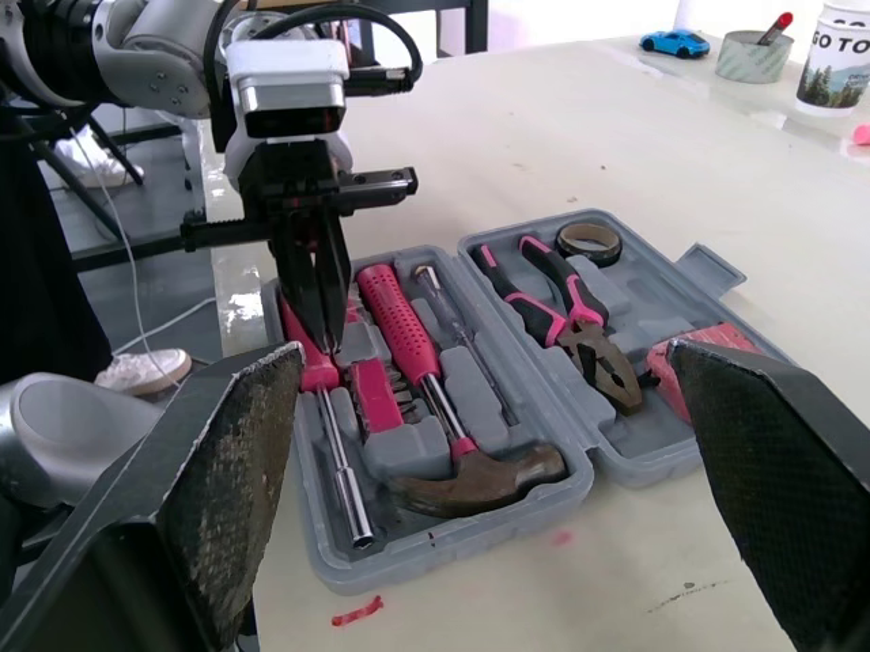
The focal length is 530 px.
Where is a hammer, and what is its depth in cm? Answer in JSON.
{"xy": [423, 386], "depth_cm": 26.8}
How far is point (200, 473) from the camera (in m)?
0.062
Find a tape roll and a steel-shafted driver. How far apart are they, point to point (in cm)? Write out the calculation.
Tape roll: pixel (589, 243), depth ≈ 35.8 cm
Steel-shafted driver: pixel (343, 473), depth ≈ 23.2 cm
Offset across the image ≈ 18.7 cm
Depth offset = 35.8 - 23.2 = 12.6 cm
Straight-line distance = √(offset across the image² + depth offset²) = √(18.7² + 12.6²) = 22.5 cm
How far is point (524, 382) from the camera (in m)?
0.262
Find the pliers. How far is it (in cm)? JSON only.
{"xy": [589, 348], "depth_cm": 26.4}
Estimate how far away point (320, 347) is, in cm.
26.6
